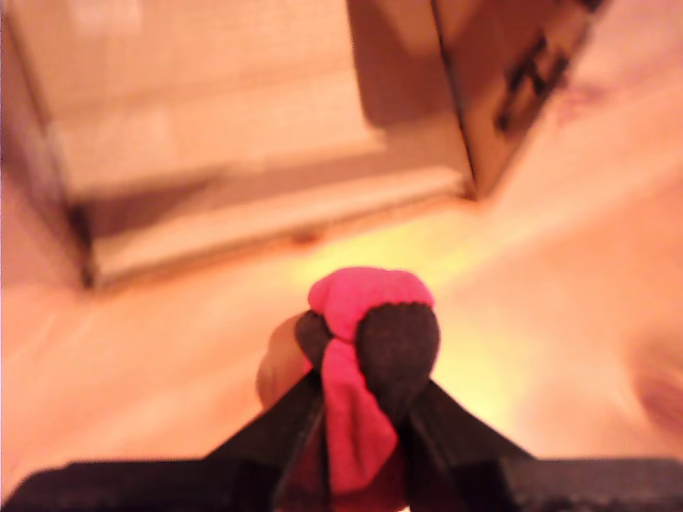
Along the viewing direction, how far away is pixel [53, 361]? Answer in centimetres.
14.5 cm

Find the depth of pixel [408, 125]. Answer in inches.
6.9 in

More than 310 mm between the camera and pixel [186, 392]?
nope

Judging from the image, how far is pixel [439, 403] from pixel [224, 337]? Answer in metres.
0.080 m

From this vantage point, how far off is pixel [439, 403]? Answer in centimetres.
9.6 cm

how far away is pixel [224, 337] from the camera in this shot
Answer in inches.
6.0 in

